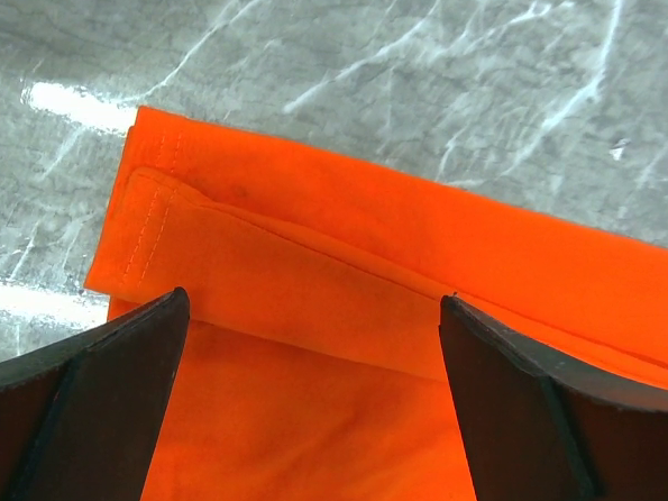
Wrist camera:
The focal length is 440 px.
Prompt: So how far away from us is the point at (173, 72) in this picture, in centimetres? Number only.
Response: 18.0

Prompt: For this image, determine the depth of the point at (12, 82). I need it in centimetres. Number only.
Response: 16.4

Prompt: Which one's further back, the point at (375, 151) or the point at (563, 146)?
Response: point at (563, 146)

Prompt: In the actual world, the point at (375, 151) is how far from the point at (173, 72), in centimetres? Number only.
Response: 9.5

